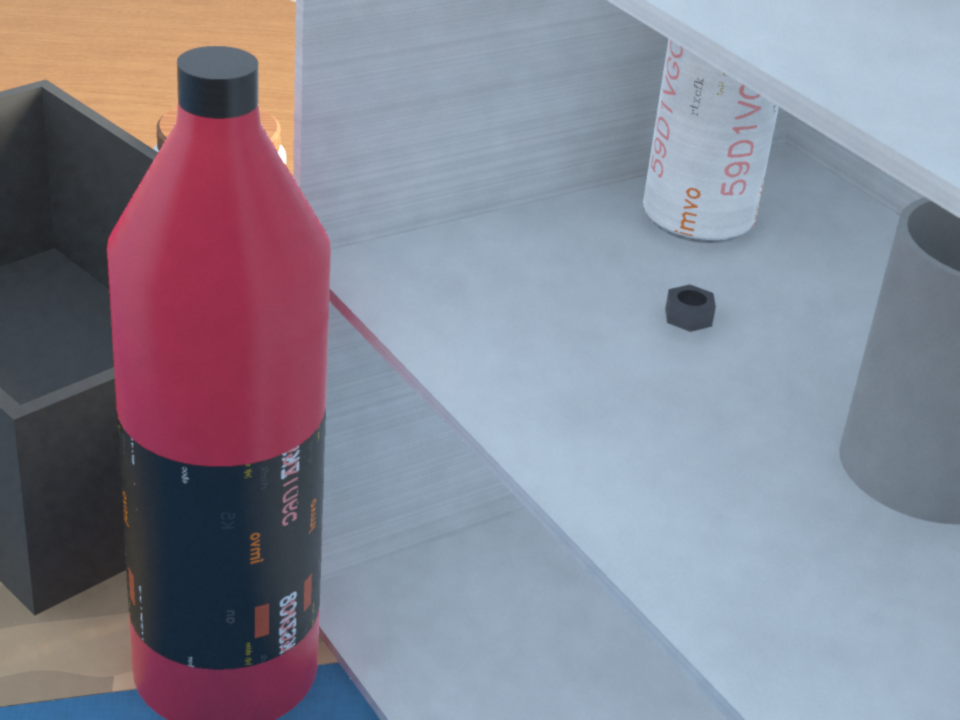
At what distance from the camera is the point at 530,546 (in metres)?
0.84

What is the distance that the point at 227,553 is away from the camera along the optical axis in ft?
2.19

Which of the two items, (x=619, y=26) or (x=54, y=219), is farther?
(x=54, y=219)

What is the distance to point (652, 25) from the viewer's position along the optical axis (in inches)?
17.42

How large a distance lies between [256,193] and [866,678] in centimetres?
28.0

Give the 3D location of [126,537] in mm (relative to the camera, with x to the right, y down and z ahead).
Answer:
(-155, 78, 697)

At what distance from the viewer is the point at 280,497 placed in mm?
664

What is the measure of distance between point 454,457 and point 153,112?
2484 millimetres

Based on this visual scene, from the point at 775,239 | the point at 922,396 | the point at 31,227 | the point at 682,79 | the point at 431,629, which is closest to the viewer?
the point at 922,396

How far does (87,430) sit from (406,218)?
0.18 m

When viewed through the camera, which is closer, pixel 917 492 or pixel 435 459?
pixel 917 492

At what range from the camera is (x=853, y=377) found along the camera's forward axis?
25.52 inches

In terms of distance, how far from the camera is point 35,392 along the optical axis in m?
0.93

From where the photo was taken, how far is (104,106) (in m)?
3.16

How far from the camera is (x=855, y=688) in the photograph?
502 mm

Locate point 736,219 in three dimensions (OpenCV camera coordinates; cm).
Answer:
(11.7, -6.4, 72.3)

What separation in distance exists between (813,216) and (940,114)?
36.8cm
